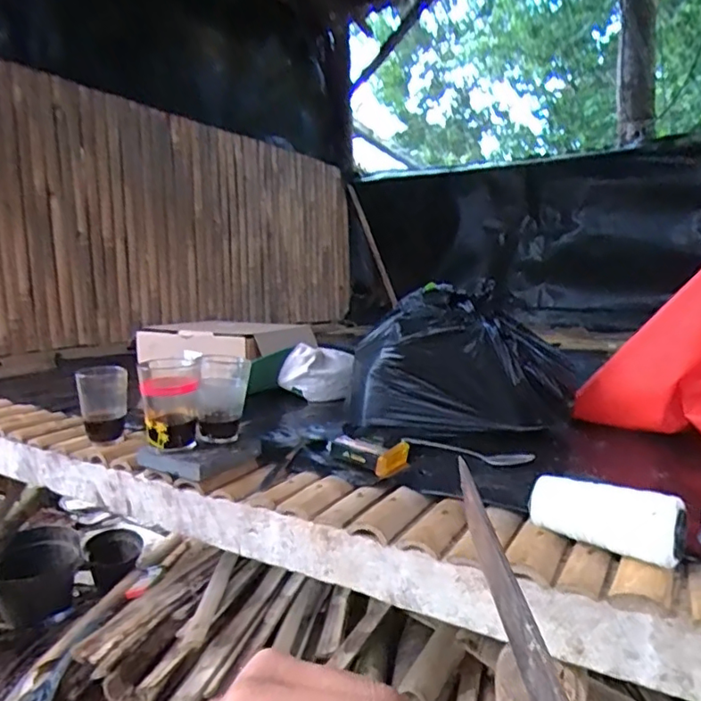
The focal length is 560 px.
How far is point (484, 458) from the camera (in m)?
0.669
